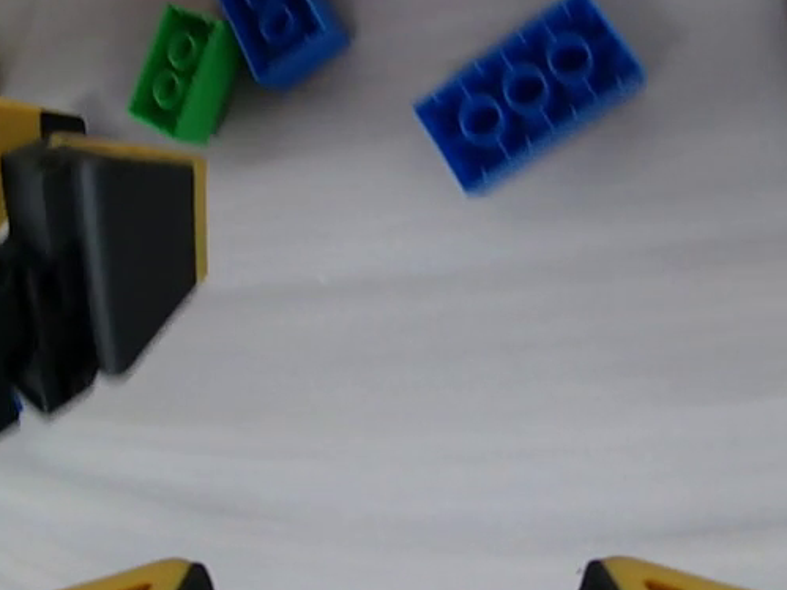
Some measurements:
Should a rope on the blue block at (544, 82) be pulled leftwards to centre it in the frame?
Yes
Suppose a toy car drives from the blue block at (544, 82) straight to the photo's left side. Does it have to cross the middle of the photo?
Yes
